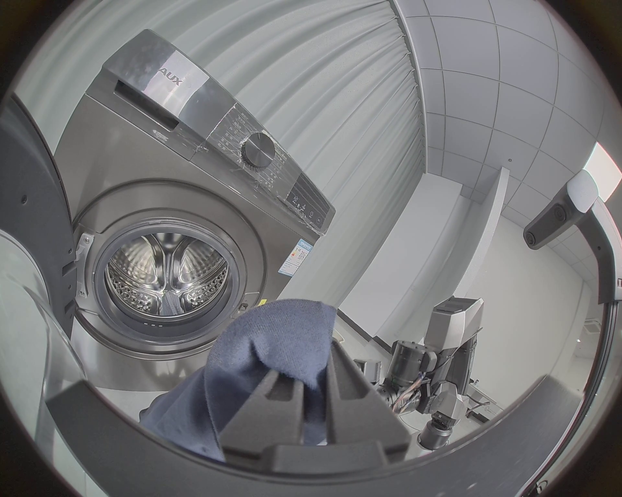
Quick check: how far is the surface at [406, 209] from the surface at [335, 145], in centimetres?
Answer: 208.9
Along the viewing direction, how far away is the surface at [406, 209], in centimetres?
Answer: 254.1
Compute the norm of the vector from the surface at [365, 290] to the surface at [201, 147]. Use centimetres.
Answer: 258.3
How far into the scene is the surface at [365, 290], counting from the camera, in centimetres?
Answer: 244.4
